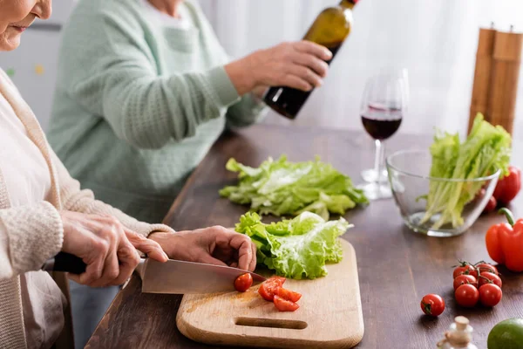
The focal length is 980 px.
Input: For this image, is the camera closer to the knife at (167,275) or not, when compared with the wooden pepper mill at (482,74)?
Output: Yes
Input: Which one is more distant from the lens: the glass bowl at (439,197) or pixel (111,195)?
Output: Pixel (111,195)
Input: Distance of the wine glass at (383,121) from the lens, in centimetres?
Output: 171.8 cm
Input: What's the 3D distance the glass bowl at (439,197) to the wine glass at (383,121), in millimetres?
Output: 215 mm
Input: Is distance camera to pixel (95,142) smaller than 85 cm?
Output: No
